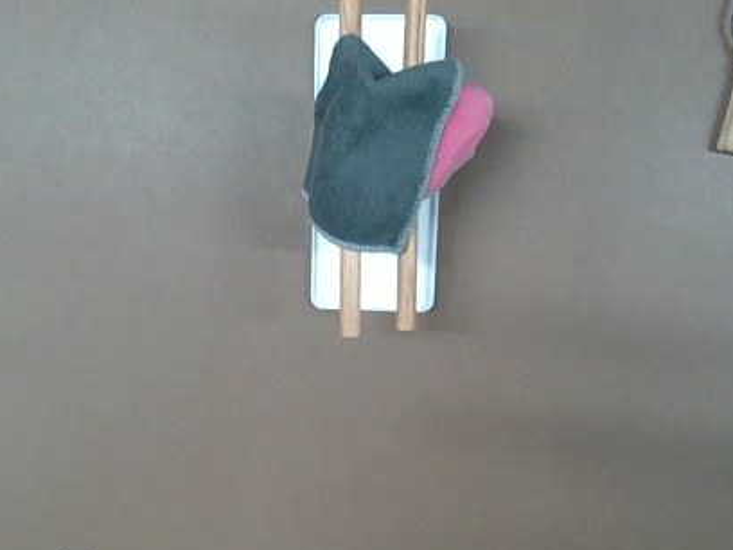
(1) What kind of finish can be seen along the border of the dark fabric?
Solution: The border of the dark fabric is finished with lighter grey stitching.
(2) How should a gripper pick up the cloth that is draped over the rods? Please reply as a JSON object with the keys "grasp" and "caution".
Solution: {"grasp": "Pinch a raised fold of the fabric from above and lift it slowly.", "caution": "Avoid closing on the rods beneath the cloth or dragging them along with it."}
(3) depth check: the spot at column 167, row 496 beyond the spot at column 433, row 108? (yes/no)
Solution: Yes
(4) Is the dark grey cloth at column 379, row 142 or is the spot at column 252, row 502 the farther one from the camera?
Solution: Probably the spot at column 252, row 502.
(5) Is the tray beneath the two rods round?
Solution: No, it is rectangular.
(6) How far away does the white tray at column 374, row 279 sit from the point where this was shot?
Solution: Close to 23.0 inches.
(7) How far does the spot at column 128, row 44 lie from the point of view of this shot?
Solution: Its depth is about 23.4 inches.
